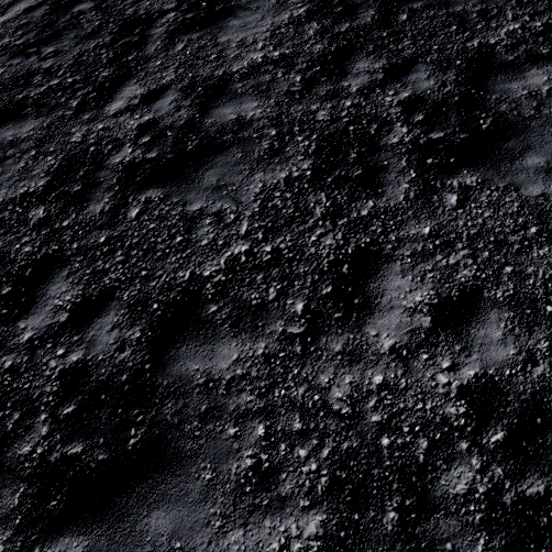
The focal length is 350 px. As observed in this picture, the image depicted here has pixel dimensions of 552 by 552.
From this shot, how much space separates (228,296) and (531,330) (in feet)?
10.1

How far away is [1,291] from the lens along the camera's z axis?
4.39 m

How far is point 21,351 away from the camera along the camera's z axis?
3.98 metres

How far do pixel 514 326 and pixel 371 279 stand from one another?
1402 millimetres

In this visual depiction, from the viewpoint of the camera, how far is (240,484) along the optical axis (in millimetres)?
3238

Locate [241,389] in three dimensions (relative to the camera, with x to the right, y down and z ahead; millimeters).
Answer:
(-371, 1165, 3610)

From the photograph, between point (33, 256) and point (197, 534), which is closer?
point (197, 534)

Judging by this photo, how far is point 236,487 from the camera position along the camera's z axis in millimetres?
3228

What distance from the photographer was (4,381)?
3.83m

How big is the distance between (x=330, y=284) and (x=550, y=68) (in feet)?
15.6

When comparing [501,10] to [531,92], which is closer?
[531,92]

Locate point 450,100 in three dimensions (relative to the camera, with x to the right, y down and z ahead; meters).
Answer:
(2.50, -2.55, 5.30)

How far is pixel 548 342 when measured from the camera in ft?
11.8

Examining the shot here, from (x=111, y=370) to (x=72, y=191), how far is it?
9.85ft

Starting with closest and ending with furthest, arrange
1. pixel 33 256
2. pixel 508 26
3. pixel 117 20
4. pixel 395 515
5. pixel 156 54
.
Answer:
pixel 395 515, pixel 33 256, pixel 508 26, pixel 156 54, pixel 117 20

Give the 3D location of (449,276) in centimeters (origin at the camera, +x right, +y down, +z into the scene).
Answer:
(186, 0, 401)

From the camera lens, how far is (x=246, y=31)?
6.73 m

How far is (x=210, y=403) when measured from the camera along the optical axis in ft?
11.7

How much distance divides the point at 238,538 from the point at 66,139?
20.7 ft

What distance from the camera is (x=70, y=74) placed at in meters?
6.78

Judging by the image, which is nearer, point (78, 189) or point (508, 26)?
point (78, 189)

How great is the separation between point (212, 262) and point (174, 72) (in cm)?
432

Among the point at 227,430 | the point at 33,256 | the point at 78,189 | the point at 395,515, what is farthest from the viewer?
the point at 78,189
